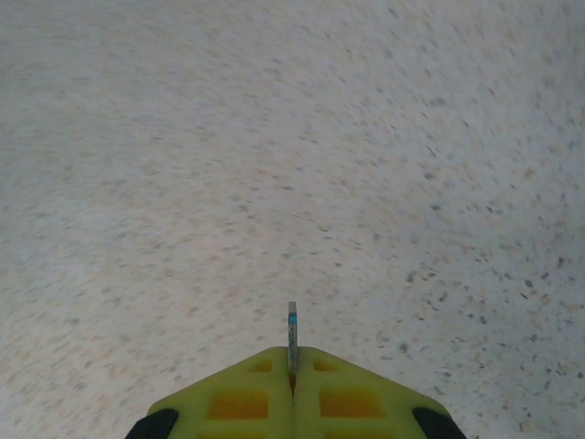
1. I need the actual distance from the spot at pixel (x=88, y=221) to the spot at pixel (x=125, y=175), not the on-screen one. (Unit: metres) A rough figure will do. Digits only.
0.04
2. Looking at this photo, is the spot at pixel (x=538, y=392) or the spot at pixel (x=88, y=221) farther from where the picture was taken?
spot at pixel (x=88, y=221)
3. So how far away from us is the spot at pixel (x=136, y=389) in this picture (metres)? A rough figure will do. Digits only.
0.19
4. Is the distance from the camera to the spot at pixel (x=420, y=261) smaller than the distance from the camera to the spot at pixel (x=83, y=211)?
Yep
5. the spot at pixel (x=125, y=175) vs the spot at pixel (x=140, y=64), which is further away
spot at pixel (x=140, y=64)
